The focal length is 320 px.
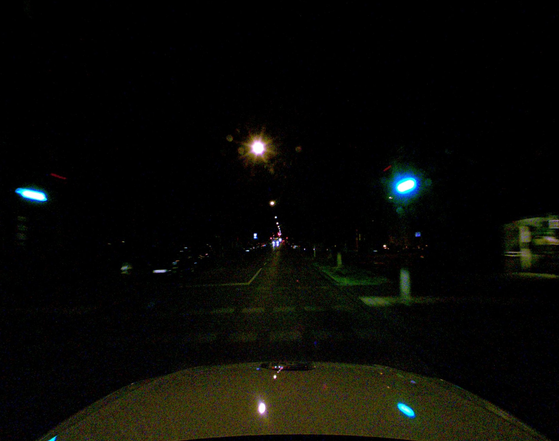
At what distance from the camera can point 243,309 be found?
725 centimetres

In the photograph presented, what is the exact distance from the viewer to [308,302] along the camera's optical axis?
26.1 feet

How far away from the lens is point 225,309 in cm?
727

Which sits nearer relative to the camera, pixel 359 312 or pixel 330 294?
pixel 359 312

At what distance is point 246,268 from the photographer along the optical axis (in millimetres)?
19752

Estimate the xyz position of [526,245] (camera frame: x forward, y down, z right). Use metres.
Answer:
(13.65, 1.06, 10.63)

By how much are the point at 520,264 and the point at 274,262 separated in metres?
15.5

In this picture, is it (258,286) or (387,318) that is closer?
(387,318)

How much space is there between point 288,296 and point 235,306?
1.77 meters

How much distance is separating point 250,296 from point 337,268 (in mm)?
8233

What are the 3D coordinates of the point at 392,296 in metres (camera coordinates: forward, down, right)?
(8.20, 1.95, 2.93)

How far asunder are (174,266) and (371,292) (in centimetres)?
918

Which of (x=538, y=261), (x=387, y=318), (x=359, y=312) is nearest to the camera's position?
(x=387, y=318)

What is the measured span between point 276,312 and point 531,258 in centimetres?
1366

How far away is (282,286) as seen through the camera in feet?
36.5

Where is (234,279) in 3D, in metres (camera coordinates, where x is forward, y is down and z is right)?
(13.79, 2.52, -1.97)

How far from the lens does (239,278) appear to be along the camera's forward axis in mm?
14081

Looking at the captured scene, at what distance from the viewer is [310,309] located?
694 cm

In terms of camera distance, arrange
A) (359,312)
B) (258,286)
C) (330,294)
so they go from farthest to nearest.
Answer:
(258,286), (330,294), (359,312)

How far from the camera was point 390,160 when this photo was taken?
7.50 meters

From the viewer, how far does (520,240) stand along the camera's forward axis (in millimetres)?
13646

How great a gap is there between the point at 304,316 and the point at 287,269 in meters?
12.0
